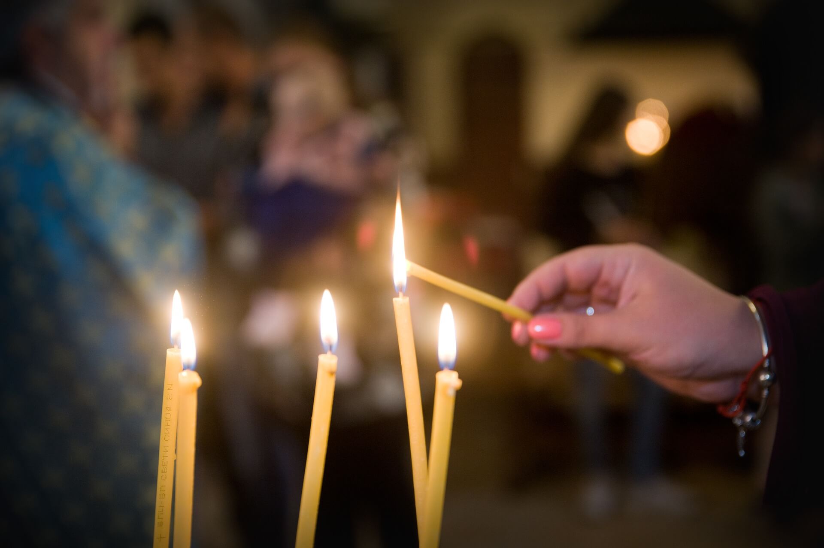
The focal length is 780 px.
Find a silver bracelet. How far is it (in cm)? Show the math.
Pixel: (764, 383)
Endpoints: (741, 455), (753, 302)
Size in pixels = √((753 − 741)² + (455 − 302)²) = 153 px
Real size ≈ 6.7 cm
Distance from the camera = focal length × real size ÷ size in pixels = 780 × 6.7 ÷ 153 = 34.2 cm
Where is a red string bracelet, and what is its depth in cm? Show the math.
Pixel: (741, 395)
Endpoints: (725, 416), (770, 350)
Size in pixels = √((770 − 725)² + (416 − 350)²) = 80 px
Real size ≈ 3.5 cm
Distance from the camera = focal length × real size ÷ size in pixels = 780 × 3.5 ÷ 80 = 34.1 cm
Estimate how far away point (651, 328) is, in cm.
33.9
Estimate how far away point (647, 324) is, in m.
0.338
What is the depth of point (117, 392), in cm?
50.2
